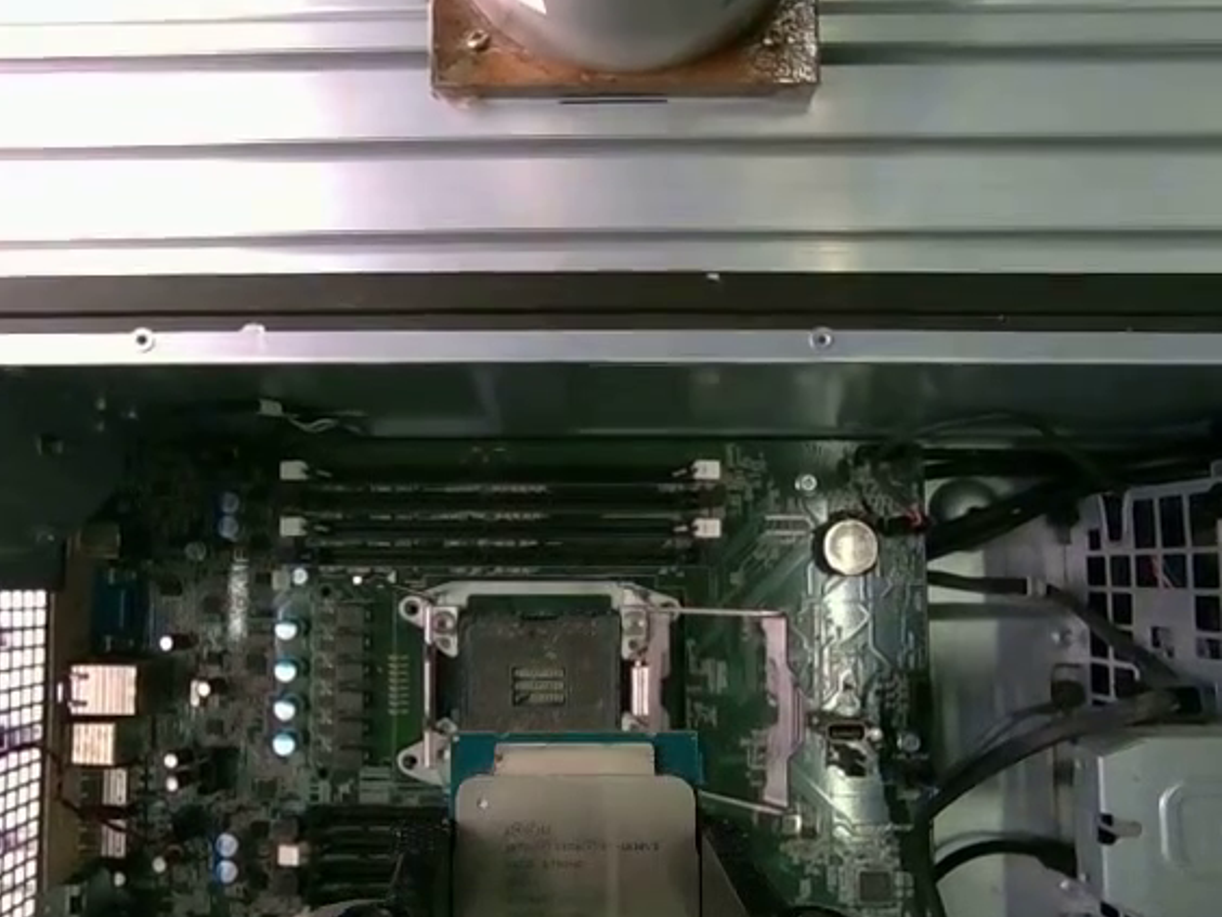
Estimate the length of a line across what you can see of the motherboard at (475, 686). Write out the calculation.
True span: about 30.0 cm
Endpoints: (72, 679), (928, 694)
Span in pixels = sqrt((928 - 72)^2 + (694 - 679)^2) = 856 px
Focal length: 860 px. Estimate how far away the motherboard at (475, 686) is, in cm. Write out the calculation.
Distance = focal length * true span / span in pixels = 860 * 30.0 / 856 = 30.1 cm
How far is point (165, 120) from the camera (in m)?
0.348
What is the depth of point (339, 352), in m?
0.174
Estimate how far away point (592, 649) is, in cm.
31.2
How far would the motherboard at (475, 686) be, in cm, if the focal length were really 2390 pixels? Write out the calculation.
Distance = focal length * true span / span in pixels = 2390 * 30.0 / 856 = 83.8 cm
